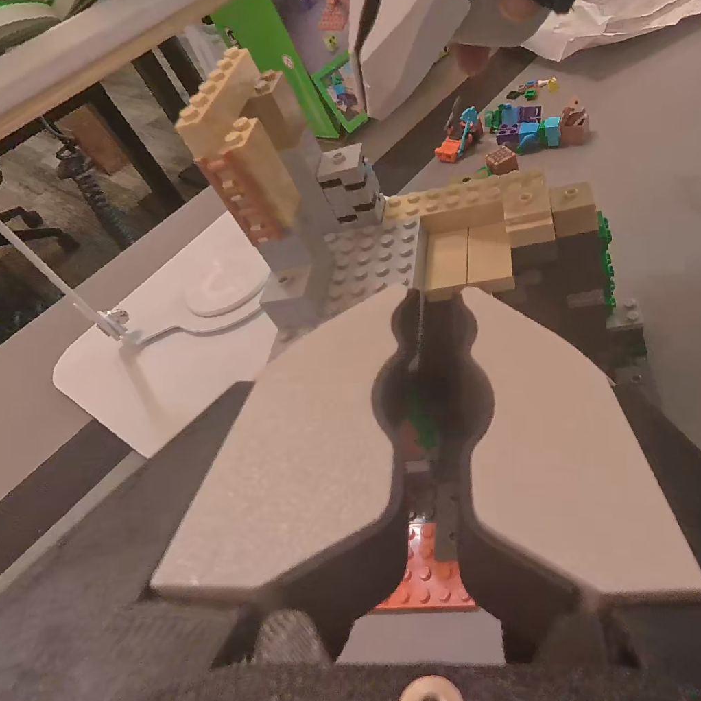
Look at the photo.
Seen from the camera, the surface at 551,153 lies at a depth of 0.362 metres.
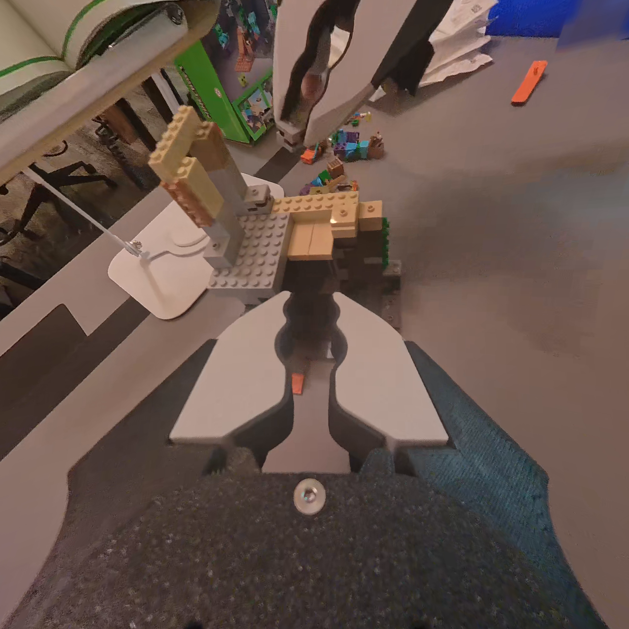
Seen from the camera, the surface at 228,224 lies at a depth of 0.175 metres.
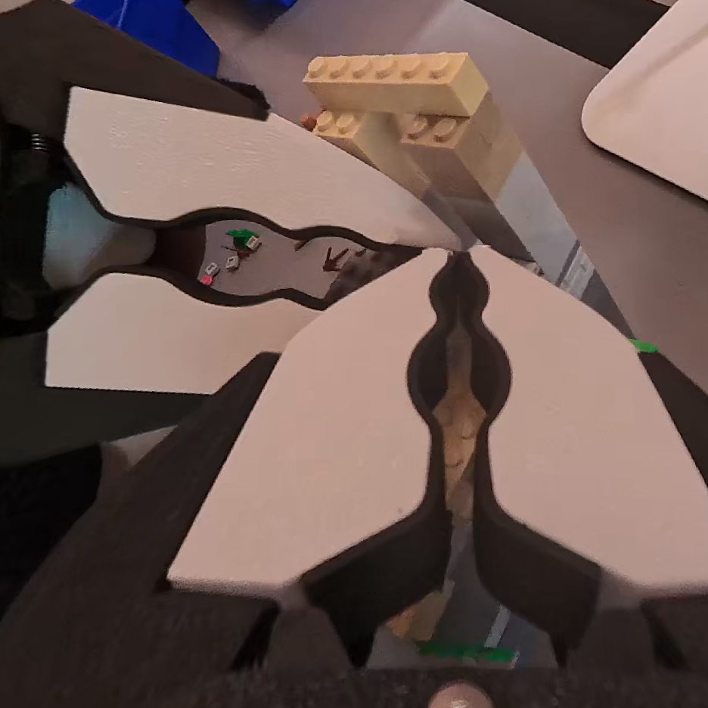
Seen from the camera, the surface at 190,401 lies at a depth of 0.150 metres.
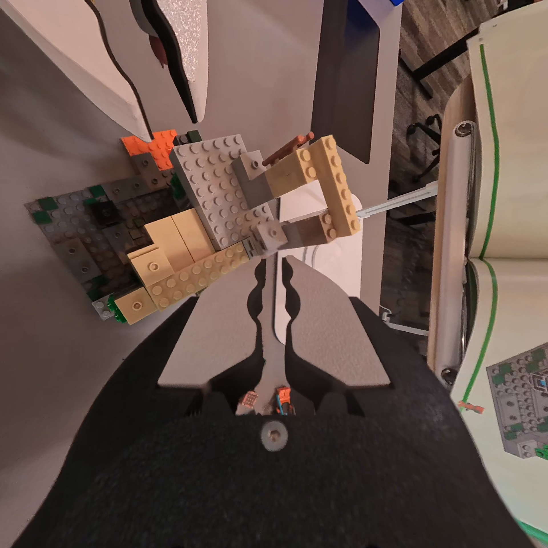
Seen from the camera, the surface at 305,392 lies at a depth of 0.073 metres.
